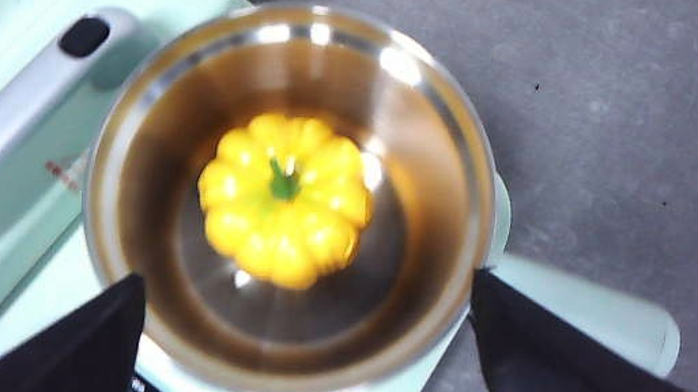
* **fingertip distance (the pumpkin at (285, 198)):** 6 in.
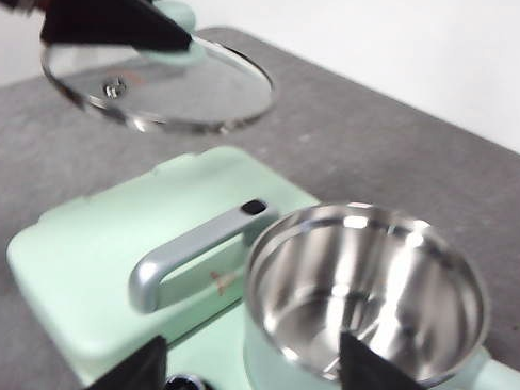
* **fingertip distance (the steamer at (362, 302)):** 11 in.
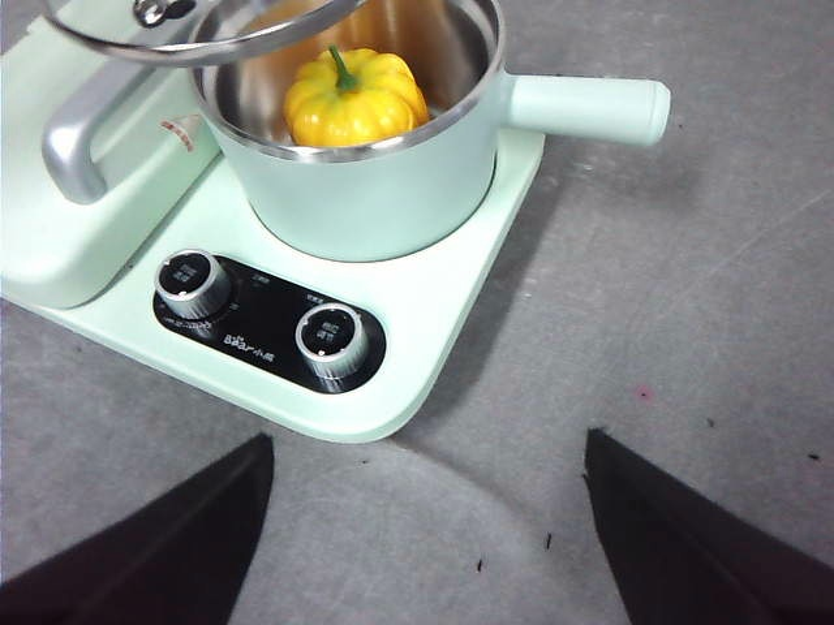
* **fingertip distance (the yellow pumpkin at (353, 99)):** 10 in.
